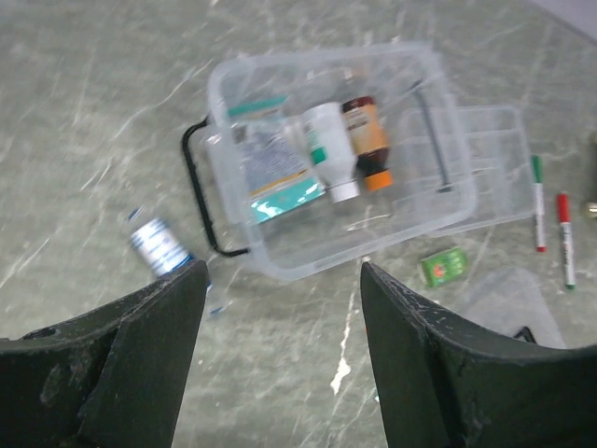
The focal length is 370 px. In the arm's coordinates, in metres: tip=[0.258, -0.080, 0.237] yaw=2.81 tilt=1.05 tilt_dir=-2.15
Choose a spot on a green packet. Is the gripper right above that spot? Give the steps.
Green packet: at (442, 266)
Spot straight below the gripper: (212, 273)
Gap right in the picture: about 0.265 m
Gap up in the picture: about 0.008 m
Picture right, in the arm's axes = (cos(yaw), sin(yaw)) = (cos(2.81), sin(2.81)) = (-0.946, 0.326)
Picture up, in the arm's axes = (-sin(yaw), cos(yaw)) = (-0.326, -0.946)
Move = gap right * picture right + gap up * picture up = 0.265 * (-0.946, 0.326) + 0.008 * (-0.326, -0.946) = (-0.253, 0.079) m
Target = tip + move = (0.258, -0.080) + (-0.253, 0.079) = (0.005, -0.001) m
Distance to move = sqrt((-0.253)^2 + 0.079^2) = 0.265 m
Lined up (within 0.02 m)? 0.265 >= 0.02, so no
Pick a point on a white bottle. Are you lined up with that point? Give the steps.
White bottle: at (332, 154)
Spot straight below the gripper: (212, 273)
Gap right in the picture: about 0.110 m
Gap up in the picture: about 0.120 m
Picture right, in the arm's axes = (cos(yaw), sin(yaw)) = (cos(2.81), sin(2.81)) = (-0.946, 0.326)
Picture up, in the arm's axes = (-sin(yaw), cos(yaw)) = (-0.326, -0.946)
Move = gap right * picture right + gap up * picture up = 0.110 * (-0.946, 0.326) + 0.120 * (-0.326, -0.946) = (-0.143, -0.078) m
Target = tip + move = (0.258, -0.080) + (-0.143, -0.078) = (0.115, -0.158) m
Distance to move = sqrt((-0.143)^2 + (-0.078)^2) = 0.163 m
Lined up (within 0.02 m)? 0.163 >= 0.02, so no
